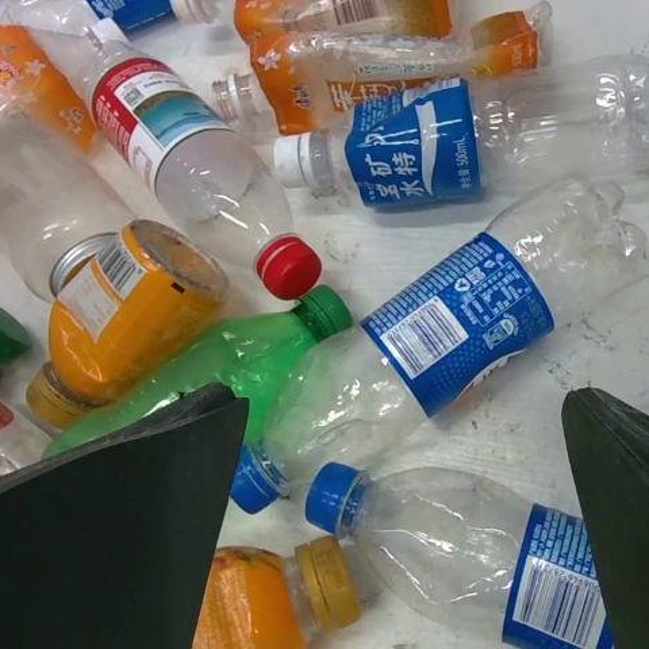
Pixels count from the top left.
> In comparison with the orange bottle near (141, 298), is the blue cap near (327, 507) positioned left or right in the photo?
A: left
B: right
B
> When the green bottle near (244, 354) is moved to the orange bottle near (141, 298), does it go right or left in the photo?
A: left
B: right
A
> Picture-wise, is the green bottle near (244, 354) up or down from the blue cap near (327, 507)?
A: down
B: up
B
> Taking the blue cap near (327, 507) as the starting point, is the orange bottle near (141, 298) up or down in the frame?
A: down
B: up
B
